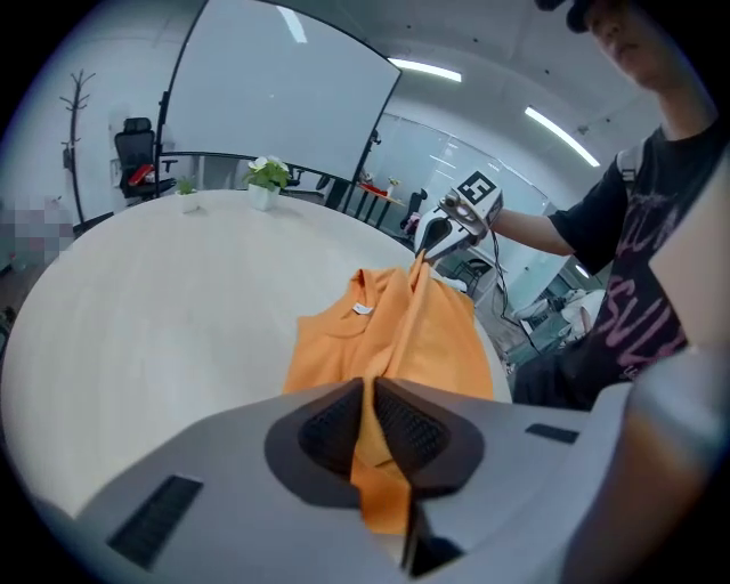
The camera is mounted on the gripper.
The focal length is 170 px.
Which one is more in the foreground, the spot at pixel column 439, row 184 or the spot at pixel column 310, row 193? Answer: the spot at pixel column 439, row 184
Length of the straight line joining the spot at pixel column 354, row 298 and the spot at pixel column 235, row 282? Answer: 17.7cm
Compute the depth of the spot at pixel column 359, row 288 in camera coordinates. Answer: 29.5cm
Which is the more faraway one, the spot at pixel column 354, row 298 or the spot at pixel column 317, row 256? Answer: the spot at pixel column 317, row 256
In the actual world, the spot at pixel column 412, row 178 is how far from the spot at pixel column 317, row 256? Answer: 359.5cm
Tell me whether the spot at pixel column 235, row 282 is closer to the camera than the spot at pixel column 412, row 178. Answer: yes
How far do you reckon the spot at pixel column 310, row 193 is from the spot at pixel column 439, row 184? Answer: 294.6cm
